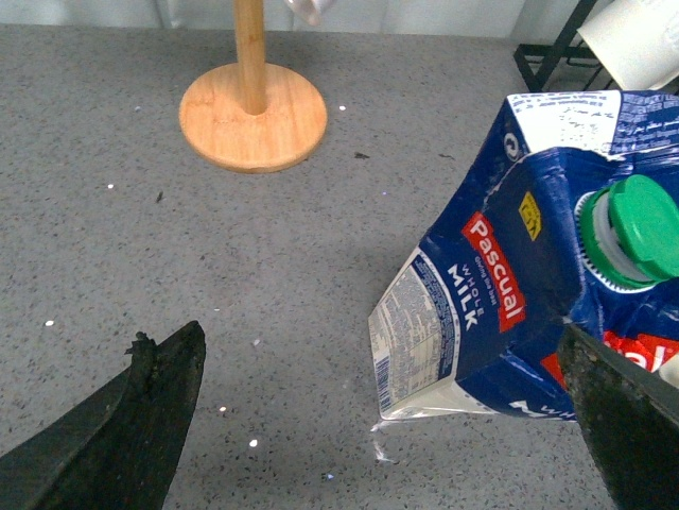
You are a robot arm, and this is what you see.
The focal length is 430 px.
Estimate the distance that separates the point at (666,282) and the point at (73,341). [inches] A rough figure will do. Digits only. 12
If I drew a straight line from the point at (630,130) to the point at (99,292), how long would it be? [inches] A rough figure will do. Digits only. 12
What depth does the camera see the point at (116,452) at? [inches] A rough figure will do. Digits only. 3
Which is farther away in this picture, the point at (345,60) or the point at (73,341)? point at (345,60)
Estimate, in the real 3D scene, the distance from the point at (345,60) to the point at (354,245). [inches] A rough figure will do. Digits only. 9
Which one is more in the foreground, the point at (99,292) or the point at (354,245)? point at (99,292)
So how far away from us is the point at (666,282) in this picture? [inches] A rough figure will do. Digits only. 5
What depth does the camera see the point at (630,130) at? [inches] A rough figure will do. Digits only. 5
